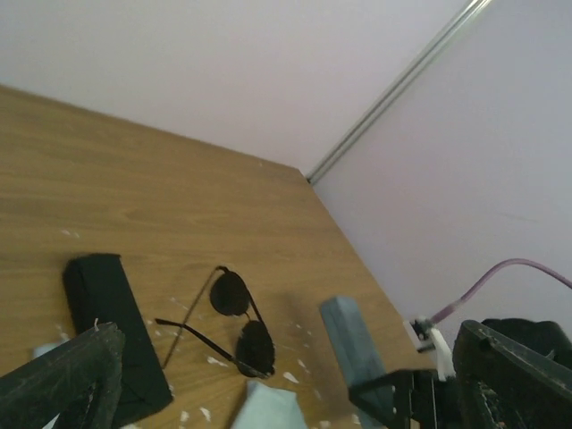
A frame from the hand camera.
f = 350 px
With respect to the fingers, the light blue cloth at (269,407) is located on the left.
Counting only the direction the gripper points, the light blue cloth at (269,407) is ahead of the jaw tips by nineteen centimetres.
